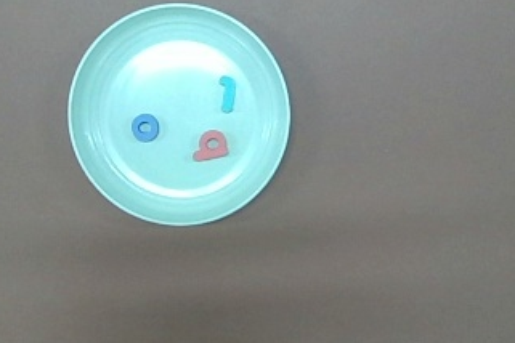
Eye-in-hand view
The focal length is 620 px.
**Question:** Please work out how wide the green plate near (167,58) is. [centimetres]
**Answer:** approx. 19.9cm

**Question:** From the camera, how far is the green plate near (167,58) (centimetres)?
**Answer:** approx. 56.7cm

